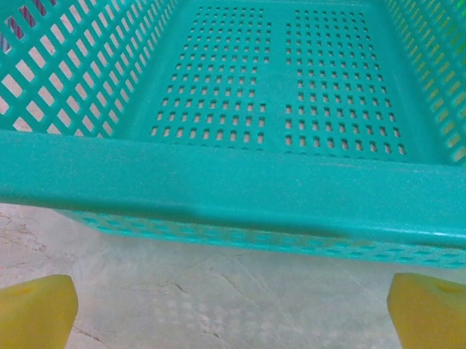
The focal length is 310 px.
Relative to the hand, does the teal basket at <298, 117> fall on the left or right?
Right

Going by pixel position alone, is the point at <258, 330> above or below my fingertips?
Below

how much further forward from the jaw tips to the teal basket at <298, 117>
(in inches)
5.6 inches

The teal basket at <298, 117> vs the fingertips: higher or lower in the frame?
Higher

